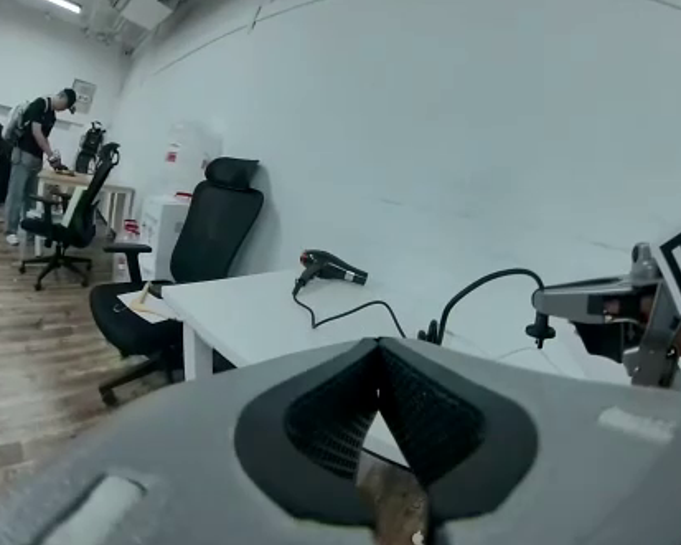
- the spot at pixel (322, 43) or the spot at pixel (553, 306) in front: the spot at pixel (553, 306)
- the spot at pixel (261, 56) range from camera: 115.8cm
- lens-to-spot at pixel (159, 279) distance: 136.1cm
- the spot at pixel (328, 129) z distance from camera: 95.7cm
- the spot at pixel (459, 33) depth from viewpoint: 60.0cm
